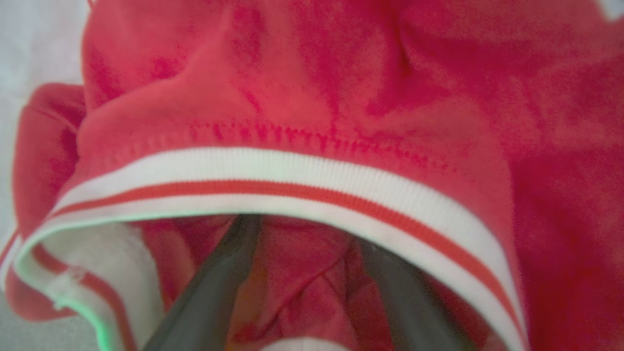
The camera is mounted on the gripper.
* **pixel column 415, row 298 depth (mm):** 64
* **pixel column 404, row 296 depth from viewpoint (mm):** 65
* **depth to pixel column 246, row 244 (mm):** 82
